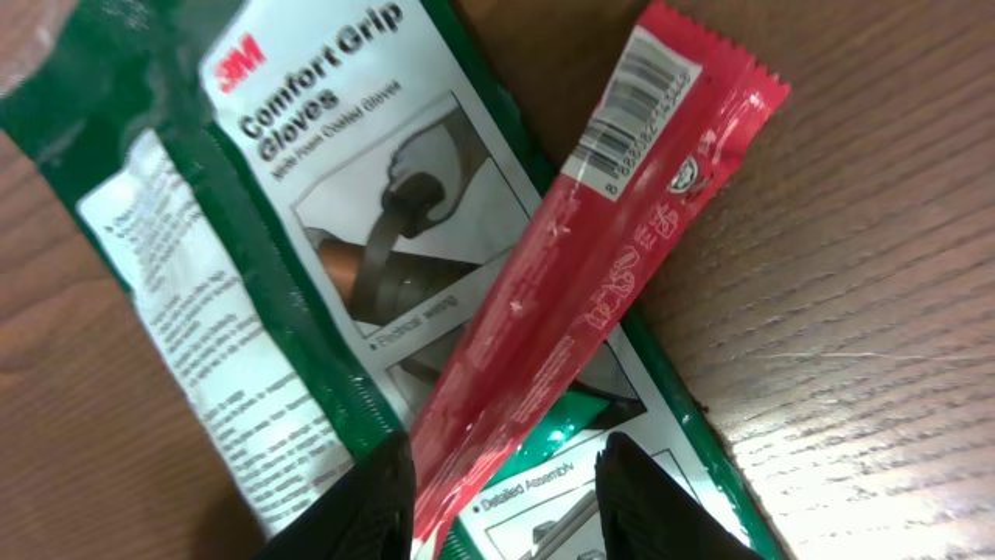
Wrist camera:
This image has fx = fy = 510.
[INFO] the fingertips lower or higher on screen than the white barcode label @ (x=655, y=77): Lower.
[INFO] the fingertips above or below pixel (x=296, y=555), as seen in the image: Above.
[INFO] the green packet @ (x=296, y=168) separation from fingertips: 0.085 metres.
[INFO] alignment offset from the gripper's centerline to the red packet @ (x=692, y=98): Right by 0.036 metres, up by 0.062 metres.
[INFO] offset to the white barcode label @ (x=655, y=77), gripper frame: Right by 0.030 metres, up by 0.065 metres, forward by 0.030 metres.
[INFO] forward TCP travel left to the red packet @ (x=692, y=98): 0.027 metres.
